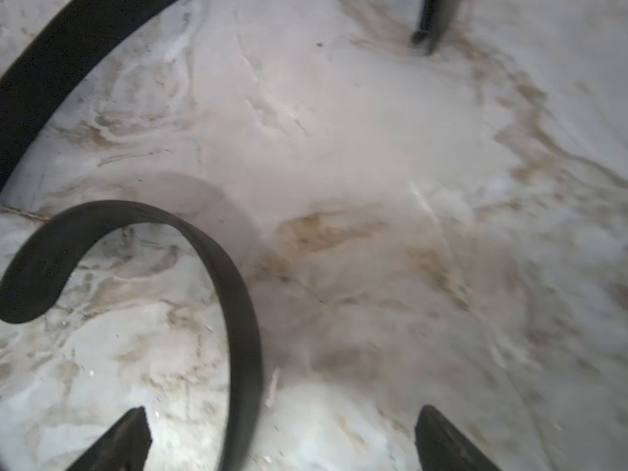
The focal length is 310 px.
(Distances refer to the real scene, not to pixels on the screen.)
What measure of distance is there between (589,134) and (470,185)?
0.054 m

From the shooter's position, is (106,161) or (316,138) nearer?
(316,138)

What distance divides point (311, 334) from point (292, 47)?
15.7cm

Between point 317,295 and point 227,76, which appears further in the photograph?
point 227,76

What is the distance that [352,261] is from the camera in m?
0.159

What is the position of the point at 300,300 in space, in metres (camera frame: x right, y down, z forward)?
(-0.008, 0.032, 0.158)

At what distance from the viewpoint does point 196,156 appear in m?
0.186

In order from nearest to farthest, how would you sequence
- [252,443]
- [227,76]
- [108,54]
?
[252,443]
[227,76]
[108,54]

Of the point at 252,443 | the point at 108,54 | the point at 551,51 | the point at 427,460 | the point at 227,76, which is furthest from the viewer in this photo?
the point at 108,54

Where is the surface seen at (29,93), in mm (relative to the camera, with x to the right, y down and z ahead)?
(-199, -93, 200)

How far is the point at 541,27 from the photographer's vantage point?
0.560 ft

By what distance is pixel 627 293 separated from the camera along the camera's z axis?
0.461ft

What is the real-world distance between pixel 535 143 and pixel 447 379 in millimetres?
111

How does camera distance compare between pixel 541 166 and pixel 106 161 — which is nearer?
pixel 541 166

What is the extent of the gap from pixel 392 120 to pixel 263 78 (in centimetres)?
8.1

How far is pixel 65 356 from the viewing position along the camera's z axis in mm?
171

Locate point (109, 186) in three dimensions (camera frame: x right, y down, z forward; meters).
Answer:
(-0.136, -0.030, 0.193)

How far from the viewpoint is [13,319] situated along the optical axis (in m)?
0.162

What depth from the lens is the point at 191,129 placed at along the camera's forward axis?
7.53 inches

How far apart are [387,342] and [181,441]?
0.382 feet

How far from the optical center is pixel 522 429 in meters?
0.135

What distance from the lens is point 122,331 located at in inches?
6.66

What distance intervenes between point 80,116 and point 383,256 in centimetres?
22.9
